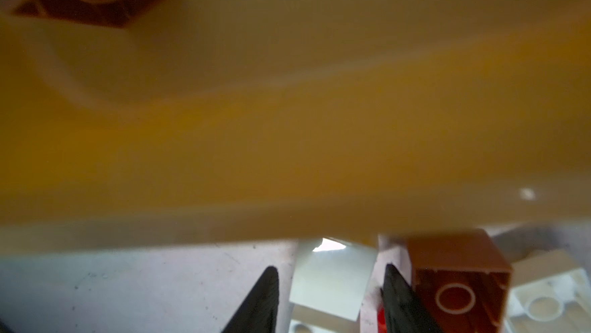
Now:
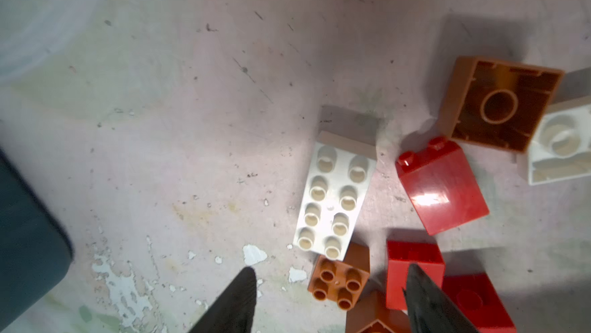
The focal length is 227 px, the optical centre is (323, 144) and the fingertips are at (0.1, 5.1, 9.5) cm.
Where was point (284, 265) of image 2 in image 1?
out of view
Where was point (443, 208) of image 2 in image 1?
out of view
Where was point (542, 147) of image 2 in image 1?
[520, 304]
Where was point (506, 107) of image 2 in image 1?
[464, 300]
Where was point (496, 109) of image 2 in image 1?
[453, 300]
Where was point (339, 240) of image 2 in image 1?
out of view
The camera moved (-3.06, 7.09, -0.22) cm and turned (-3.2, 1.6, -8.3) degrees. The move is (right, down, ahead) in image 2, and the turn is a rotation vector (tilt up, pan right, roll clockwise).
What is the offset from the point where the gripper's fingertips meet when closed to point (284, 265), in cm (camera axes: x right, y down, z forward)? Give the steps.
In image 1: out of view, so can't triangulate
Depth by eye ~ 17.2 cm
Right of the camera ~ -3.0 cm
Down from the camera ~ 8.6 cm
From the fingertips = (right, down, depth) - fingertips = (-3.0, 8.6, 17.2) - (0.1, 5.1, 9.5) = (-3.1, 3.5, 7.7) cm
Between the fingers? no
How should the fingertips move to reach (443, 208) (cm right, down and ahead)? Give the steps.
In image 1: out of view, so can't triangulate
Depth by eye ~ 11.8 cm
Right of the camera ~ 6.2 cm
Down from the camera ~ 3.1 cm
From the fingertips = (right, down, depth) - fingertips = (6.2, 3.1, 11.8) - (0.1, 5.1, 9.5) = (6.1, -2.0, 2.3) cm
Between the fingers? no
